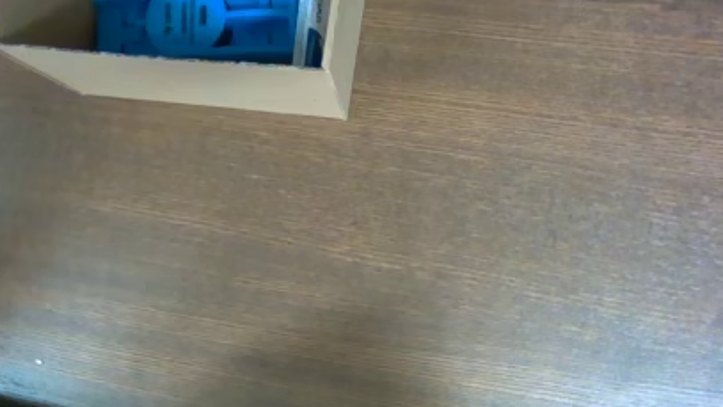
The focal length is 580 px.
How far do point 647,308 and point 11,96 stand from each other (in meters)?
0.447

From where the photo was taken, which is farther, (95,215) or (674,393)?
(95,215)

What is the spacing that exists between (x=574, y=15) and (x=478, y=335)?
20.4 centimetres

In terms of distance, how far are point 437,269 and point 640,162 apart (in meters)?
0.133

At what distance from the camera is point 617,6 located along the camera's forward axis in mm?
373

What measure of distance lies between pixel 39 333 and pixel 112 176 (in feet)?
0.407

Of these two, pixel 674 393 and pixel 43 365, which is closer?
pixel 674 393

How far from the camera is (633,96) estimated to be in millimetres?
368

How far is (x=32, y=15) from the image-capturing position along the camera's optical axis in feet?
1.070

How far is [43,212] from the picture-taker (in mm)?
388

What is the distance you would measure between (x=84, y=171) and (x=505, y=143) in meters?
0.284

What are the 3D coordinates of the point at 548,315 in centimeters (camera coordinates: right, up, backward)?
(11.0, -6.7, -36.1)

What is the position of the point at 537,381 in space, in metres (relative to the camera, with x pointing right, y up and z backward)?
(0.104, -0.107, -0.358)

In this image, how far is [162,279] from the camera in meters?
0.378

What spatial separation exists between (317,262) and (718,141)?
0.245 m

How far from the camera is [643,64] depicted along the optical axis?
369mm

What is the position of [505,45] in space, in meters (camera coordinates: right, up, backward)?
(0.088, 0.098, -0.376)

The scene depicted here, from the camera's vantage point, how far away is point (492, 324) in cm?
36.2

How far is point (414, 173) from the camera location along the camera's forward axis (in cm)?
37.3

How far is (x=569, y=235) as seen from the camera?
0.364 meters
